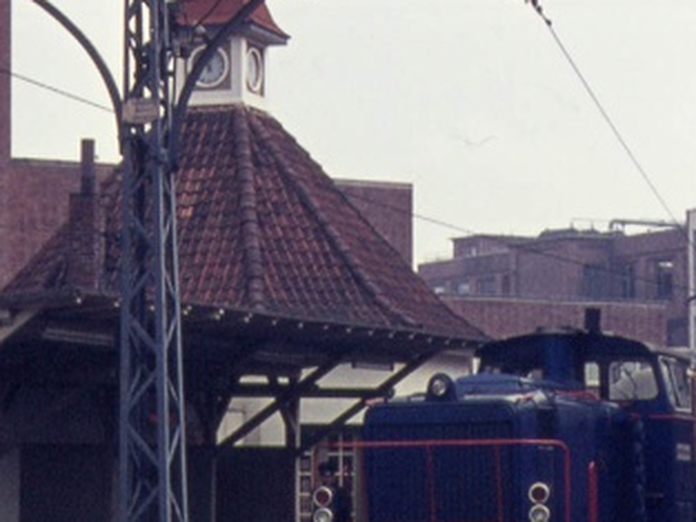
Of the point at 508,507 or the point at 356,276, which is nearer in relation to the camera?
the point at 508,507

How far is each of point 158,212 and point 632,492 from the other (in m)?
10.4

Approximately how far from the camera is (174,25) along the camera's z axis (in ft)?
44.2

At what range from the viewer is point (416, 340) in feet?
88.0

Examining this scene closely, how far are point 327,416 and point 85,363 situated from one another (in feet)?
25.2

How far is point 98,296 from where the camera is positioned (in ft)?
66.5

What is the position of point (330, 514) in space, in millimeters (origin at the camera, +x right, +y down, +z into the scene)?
(-199, 2828, 20680)

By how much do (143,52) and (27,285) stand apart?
20532 millimetres

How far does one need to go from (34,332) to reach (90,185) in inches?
260

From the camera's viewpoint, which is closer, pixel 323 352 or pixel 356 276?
pixel 323 352

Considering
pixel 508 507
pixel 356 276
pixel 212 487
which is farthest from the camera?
pixel 356 276

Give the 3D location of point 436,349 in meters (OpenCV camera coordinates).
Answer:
(1.31, 1.31, 27.31)

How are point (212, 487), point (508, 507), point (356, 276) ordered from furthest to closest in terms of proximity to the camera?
point (356, 276), point (212, 487), point (508, 507)

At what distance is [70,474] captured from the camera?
28558 mm

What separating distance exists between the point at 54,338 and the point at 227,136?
13.5m

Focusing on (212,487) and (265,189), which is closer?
(212,487)

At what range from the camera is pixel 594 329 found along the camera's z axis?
77.2ft

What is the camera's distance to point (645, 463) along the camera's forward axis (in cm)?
2242

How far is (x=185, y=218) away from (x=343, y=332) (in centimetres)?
893

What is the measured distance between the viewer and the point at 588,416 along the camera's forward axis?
21.3 meters

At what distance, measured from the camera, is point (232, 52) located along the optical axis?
36.0 metres

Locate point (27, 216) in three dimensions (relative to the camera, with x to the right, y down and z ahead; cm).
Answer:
(-768, -106, 4488)

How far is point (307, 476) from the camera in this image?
108 feet
